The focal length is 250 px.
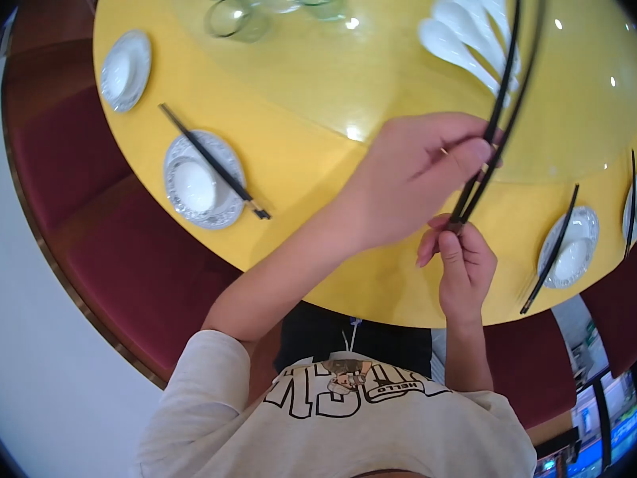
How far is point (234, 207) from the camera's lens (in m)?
0.38

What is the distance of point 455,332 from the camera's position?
23.7 centimetres

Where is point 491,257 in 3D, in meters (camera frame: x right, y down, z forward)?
(0.167, 0.019, 0.193)

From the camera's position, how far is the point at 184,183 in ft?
1.15

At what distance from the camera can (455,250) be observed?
20.3 cm

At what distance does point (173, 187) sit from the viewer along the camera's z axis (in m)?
0.35

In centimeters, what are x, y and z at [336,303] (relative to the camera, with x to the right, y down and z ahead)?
(3.4, 12.2, 45.8)

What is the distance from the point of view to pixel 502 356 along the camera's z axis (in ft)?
1.51

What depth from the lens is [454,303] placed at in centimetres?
21.5

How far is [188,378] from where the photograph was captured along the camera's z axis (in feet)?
0.62

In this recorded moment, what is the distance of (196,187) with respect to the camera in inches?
13.93
